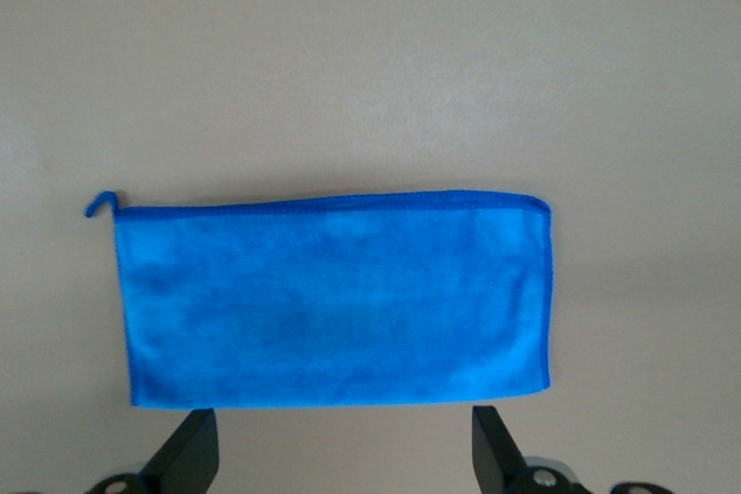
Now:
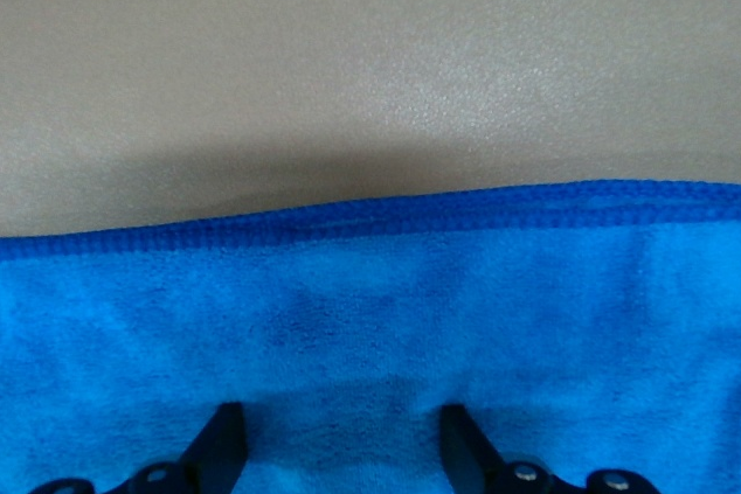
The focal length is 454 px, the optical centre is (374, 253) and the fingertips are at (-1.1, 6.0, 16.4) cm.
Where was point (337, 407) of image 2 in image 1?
[340, 290]
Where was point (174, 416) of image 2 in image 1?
[260, 294]
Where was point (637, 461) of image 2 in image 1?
[477, 316]
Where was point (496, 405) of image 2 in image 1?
[415, 290]
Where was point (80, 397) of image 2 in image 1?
[215, 284]
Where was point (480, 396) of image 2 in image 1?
[408, 285]
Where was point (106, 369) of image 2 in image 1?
[231, 270]
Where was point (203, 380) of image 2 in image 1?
[276, 276]
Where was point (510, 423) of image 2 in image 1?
[422, 299]
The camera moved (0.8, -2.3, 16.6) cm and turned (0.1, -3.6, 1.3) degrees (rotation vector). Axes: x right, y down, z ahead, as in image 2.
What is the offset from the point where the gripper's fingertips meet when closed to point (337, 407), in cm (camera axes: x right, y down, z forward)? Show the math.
Same point in image 1: (340, 290)
Lens distortion: small
Without the rotation = (340, 290) rotated by (-0.1, 3.6, -1.3) degrees = (369, 291)
Disparity in y = 291 - 407 = -116 px
Pixels from centre = 291 - 253 = 38 px
Depth = (focal length * move down - pixels from centre * move ahead) / disparity = (454 * (-2.3) - 38 * 16.6) / (-116) = (-1044.2 - 630.8) / (-116) = -1675 / (-116) = 14.4 cm
Right of the camera = (x - centre x) * depth / focal length = (337 - 374) * 14.4 / 454 = -1.2 cm
Down from the camera = (y - centre y) * depth / focal length = (407 - 253) * 14.4 / 454 = 4.9 cm
From the fingertips = (right, down, depth) - fingertips = (-1.2, 4.9, 14.4) - (-1.1, 6.0, 16.4) = (-0.1, -1.1, -2.0) cm
If I closed now, would that point be between the fingertips? maybe
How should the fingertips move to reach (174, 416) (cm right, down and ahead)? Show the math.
Same point in image 1: (260, 294)
Lens distortion: small
Without the rotation = (260, 294) rotated by (-0.1, 3.6, -1.3) degrees = (291, 296)
Disparity in y = 296 - 416 = -120 px
Pixels from centre = 296 - 253 = 43 px
Depth = (focal length * move down - pixels from centre * move ahead) / disparity = (454 * (-2.3) - 43 * 16.6) / (-120) = (-1044.2 - 713.8) / (-120) = -1758 / (-120) = 14.7 cm
Right of the camera = (x - centre x) * depth / focal length = (174 - 374) * 14.7 / 454 = -6.5 cm
Down from the camera = (y - centre y) * depth / focal length = (416 - 253) * 14.7 / 454 = 5.3 cm
From the fingertips = (right, down, depth) - fingertips = (-6.5, 5.3, 14.7) - (-1.1, 6.0, 16.4) = (-5.4, -0.7, -1.7) cm
If I closed now, would that point be between the fingertips? no
